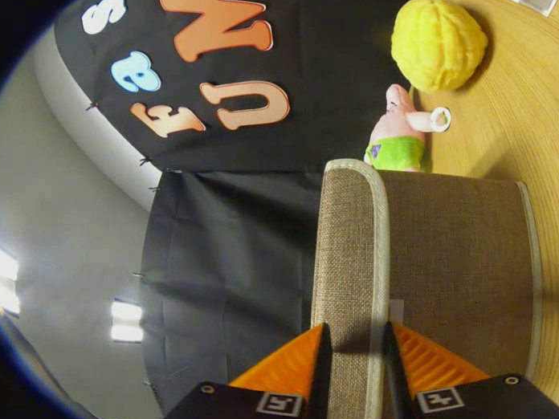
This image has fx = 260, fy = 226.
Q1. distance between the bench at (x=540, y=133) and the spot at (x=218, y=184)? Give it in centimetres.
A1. 135.4cm

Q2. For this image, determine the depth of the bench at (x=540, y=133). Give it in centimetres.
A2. 13.1cm

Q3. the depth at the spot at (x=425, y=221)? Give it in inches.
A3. 6.2in

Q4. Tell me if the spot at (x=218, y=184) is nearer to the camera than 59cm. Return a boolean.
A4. false

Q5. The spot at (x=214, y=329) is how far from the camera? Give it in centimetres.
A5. 106.4cm

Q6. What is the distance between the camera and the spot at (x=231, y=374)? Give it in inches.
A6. 37.8in

